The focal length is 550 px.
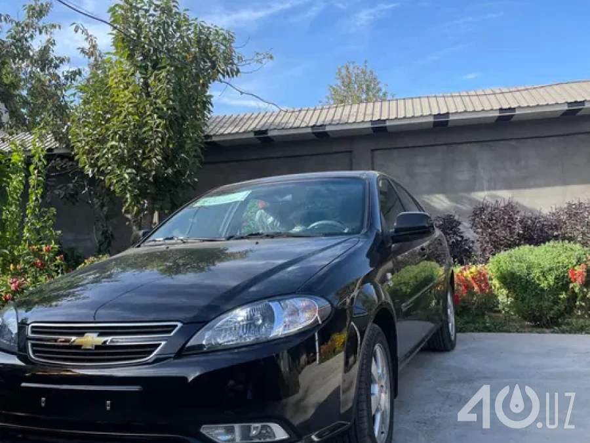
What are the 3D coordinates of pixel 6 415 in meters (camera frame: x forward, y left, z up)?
(2.44, 1.27, -0.85)

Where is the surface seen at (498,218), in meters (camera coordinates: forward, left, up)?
(9.18, -3.37, 0.04)

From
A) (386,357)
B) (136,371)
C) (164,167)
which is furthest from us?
(164,167)

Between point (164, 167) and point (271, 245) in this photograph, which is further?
point (164, 167)

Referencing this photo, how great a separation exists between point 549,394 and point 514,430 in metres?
0.78

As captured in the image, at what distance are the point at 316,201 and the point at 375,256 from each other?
80 cm

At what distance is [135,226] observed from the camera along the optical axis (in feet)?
31.1

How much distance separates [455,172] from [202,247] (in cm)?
779

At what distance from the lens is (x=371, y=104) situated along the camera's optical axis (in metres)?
12.1

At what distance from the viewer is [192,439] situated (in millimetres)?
2148

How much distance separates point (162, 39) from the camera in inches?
348

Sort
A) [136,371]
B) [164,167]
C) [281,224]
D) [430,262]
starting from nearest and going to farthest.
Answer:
[136,371]
[281,224]
[430,262]
[164,167]

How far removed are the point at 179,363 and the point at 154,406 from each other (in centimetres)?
19

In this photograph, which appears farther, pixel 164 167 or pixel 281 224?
pixel 164 167

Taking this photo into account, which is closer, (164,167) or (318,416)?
(318,416)

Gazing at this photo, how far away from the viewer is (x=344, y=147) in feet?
35.0

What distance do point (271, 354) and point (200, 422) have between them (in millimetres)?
375

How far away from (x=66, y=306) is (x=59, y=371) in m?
0.34

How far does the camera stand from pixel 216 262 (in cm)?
292

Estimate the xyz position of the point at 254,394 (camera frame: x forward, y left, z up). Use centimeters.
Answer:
(215, 16, -67)

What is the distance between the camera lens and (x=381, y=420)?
115 inches

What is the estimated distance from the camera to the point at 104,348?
7.52 feet

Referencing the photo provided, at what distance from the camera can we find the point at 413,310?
373 cm
